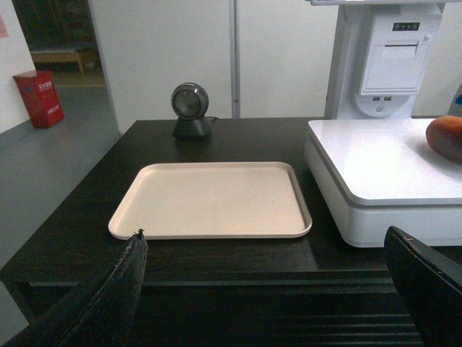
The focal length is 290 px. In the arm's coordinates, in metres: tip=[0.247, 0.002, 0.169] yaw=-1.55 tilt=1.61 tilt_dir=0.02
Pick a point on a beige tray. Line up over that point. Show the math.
Beige tray: at (216, 198)
Where the gripper would land: below the picture
Offset right in the picture ≈ -0.046 m
Offset up in the picture ≈ 0.349 m
Picture right, in the arm's axes = (cos(yaw), sin(yaw)) = (cos(-1.55), sin(-1.55)) = (0.021, -1.000)
Picture up, in the arm's axes = (-sin(yaw), cos(yaw)) = (1.000, 0.021)
Move = offset right * picture right + offset up * picture up = -0.046 * (0.021, -1.000) + 0.349 * (1.000, 0.021) = (0.348, 0.053) m
Target = tip + move = (0.247, 0.002) + (0.348, 0.053) = (0.595, 0.055) m
Distance to move = sqrt(0.348^2 + 0.053^2) = 0.352 m
Already lined up (within 0.02 m)? 0.352 >= 0.02, so no
